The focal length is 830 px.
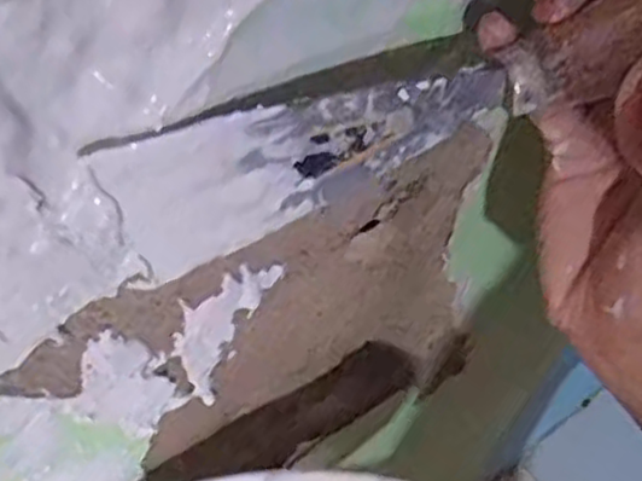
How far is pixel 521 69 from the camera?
234 mm

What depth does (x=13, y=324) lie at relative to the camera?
233mm

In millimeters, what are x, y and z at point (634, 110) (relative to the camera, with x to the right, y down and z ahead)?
(88, -36, 235)

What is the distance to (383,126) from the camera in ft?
0.776

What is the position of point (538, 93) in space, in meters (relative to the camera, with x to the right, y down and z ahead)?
(0.061, -0.040, 0.236)

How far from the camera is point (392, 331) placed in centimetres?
46.7

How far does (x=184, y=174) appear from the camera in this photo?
0.729ft

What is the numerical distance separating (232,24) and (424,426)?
1.225m

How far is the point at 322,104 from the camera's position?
22.1 cm

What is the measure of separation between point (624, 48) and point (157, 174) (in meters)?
0.128

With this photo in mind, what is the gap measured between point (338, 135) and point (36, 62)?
0.260 ft

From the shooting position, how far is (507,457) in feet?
4.482

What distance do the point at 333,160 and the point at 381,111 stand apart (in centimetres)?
2.0

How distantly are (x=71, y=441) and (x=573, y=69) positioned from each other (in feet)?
0.703

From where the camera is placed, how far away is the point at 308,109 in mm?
221

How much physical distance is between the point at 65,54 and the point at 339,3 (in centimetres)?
7.0

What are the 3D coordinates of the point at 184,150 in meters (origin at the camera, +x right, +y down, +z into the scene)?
(-0.034, -0.022, 0.215)

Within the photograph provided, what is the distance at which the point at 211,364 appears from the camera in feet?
1.092
